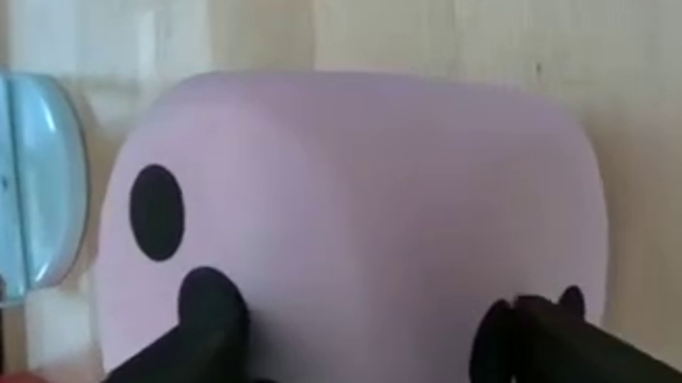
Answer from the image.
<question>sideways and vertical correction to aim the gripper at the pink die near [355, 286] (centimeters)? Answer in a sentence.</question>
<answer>To point right at the pink die near [355, 286], I need to shift 0.4 centimeters to the left and 1.6 centimeters up.</answer>
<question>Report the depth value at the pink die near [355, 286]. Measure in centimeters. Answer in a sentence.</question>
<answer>The pink die near [355, 286] lies at roughly 8.8 centimeters from the camera.</answer>
